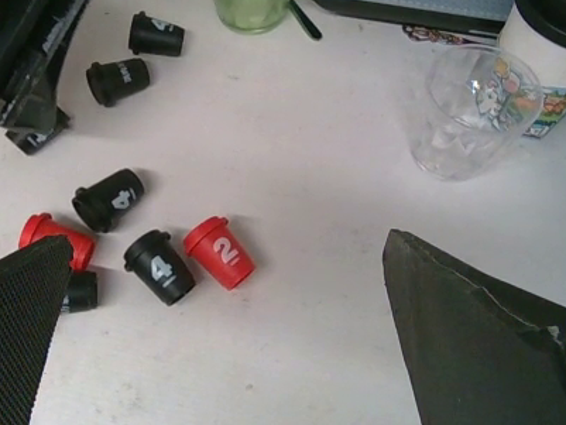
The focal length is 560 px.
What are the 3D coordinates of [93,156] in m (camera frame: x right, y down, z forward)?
(-0.144, -0.043, 0.408)

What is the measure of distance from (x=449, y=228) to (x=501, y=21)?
0.552 ft

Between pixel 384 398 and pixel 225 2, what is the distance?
1.037 feet

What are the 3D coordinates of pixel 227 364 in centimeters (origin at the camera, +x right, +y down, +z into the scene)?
(-3.5, 9.4, 34.8)

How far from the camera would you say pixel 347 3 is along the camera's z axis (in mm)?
444

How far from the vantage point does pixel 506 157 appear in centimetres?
43.0

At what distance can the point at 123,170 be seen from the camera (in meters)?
0.380

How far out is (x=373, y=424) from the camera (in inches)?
13.38

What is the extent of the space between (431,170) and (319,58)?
134 millimetres

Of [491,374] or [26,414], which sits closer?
[491,374]

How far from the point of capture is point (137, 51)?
44.7cm

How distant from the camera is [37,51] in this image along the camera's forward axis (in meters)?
0.302

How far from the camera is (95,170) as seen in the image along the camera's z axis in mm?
403

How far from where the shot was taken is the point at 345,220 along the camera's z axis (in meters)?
0.397

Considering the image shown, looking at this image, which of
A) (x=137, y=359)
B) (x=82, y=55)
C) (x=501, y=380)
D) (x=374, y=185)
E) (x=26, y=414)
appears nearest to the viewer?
(x=501, y=380)

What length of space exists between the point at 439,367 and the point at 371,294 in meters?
0.261

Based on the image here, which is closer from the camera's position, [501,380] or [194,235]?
[501,380]

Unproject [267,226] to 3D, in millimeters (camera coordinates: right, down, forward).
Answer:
(-12, 10, 391)

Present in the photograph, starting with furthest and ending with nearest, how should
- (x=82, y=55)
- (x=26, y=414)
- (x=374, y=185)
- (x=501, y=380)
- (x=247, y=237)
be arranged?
(x=82, y=55) → (x=374, y=185) → (x=247, y=237) → (x=26, y=414) → (x=501, y=380)

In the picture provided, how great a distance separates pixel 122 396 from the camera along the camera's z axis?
335 millimetres

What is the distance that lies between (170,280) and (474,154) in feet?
0.695

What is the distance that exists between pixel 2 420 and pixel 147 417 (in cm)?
24.0
